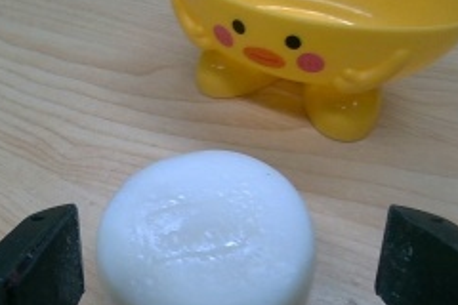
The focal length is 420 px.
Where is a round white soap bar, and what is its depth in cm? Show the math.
Pixel: (207, 241)
Opposite edges: (98, 259), (313, 259)
Size in the image = 313 - 98 = 215 px
Real size: about 5.9 cm
Distance from the camera = focal length * real size / size in the image = 420 * 5.9 / 215 = 11.5 cm
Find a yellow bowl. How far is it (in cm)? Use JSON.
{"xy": [338, 39], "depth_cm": 13.7}
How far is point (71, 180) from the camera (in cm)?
17.8
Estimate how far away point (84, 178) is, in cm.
17.8
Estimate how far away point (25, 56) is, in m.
0.231
